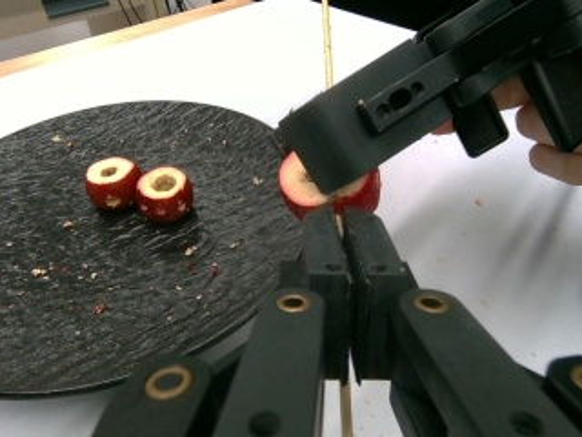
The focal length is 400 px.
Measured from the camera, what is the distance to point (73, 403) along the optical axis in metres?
0.156

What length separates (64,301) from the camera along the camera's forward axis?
0.178m

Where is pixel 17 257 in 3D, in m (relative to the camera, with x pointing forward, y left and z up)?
(0.195, 0.134, -0.019)

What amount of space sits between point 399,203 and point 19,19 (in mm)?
1545

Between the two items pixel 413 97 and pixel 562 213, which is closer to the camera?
pixel 413 97

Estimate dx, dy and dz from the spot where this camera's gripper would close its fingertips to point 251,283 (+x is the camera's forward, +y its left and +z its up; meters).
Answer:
(0.063, 0.029, -0.021)

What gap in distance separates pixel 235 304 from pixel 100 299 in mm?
63

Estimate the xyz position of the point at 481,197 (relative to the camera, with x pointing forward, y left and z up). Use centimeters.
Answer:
(24.8, -12.1, 1.3)

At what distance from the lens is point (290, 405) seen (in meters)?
0.050

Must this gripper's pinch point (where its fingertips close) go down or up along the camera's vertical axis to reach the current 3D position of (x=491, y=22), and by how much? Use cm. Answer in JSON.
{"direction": "up", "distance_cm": 5.7}

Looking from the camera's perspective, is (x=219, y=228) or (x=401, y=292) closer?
(x=401, y=292)

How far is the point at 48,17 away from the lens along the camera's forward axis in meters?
1.313

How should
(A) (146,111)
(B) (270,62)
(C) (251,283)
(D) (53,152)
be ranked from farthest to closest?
(B) (270,62) → (A) (146,111) → (D) (53,152) → (C) (251,283)

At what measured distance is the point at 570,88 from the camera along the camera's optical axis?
122 millimetres

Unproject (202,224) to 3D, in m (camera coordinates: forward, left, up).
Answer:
(0.214, 0.048, -0.003)

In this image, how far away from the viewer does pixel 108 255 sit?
0.656ft

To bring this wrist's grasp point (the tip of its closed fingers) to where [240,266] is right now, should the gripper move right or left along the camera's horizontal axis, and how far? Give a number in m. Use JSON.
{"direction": "left", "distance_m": 0.035}

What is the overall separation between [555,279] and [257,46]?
35.2cm

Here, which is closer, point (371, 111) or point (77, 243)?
point (371, 111)

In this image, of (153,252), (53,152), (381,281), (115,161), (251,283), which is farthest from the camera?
(53,152)

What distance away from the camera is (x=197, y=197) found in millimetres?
231

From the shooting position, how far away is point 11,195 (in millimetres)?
223

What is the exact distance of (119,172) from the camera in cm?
21.7

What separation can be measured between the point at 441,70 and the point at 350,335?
71 millimetres

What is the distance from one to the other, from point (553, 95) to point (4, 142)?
288 mm

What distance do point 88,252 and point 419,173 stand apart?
0.675ft

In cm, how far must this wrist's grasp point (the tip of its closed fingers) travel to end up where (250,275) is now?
7.6
